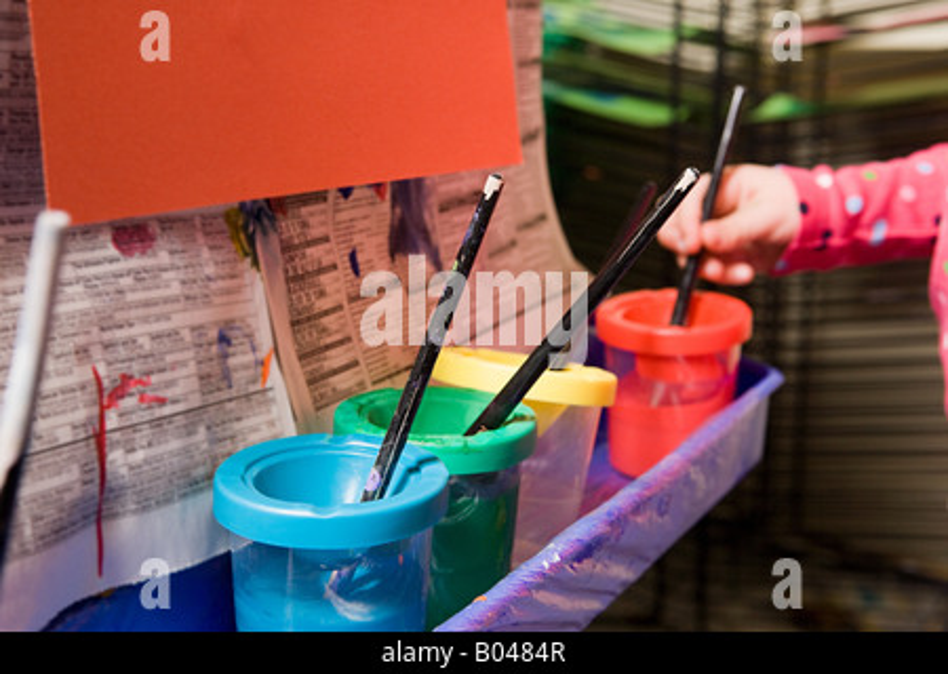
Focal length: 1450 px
Figure out the length of the yellow lid at (506,367). A rough figure will do. Write numbers in words. -> Seventy-four millimetres
which is deeper the yellow lid at (506,367) or the paintbrush at (430,344) -> The yellow lid
would the blue paint pot at (329,536) be more than 30 millimetres across
(Y/N) -> Y
Depth to the paint water jar at (468,485), please. A rough figure will do. Write numbers in words. -> Five hundred forty-six millimetres
